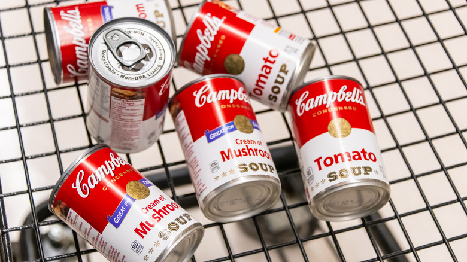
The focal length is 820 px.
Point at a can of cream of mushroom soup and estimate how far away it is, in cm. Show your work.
Position in the image: (224, 148)
Edges: (200, 79), (248, 216)
Span in the image = √((248 - 200)² + (216 - 79)²) = 145 px
True span ≈ 11.0 cm
Distance = focal length · true span / span in the image = 820 · 11.0 / 145 = 62.2 cm
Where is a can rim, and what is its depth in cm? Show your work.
Position in the image: (140, 23)
Edges: (88, 45), (175, 54)
Span in the image = √((175 - 88)² + (54 - 45)²) = 87 px
True span ≈ 6.6 cm
Distance = focal length · true span / span in the image = 820 · 6.6 / 87 = 62.2 cm
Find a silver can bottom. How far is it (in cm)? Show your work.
Position in the image: (350, 200)
Edges: (310, 209), (390, 191)
Span in the image = √((390 - 310)² + (209 - 191)²) = 82 px
True span ≈ 6.3 cm
Distance = focal length · true span / span in the image = 820 · 6.3 / 82 = 63.0 cm
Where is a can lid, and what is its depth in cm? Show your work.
Position in the image: (132, 52)
Edges: (88, 49), (175, 56)
Span in the image = √((175 - 88)² + (56 - 49)²) = 87 px
True span ≈ 6.4 cm
Distance = focal length · true span / span in the image = 820 · 6.4 / 87 = 60.3 cm
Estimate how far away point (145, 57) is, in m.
0.609
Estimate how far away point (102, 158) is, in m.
0.601
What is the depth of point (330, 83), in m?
0.630
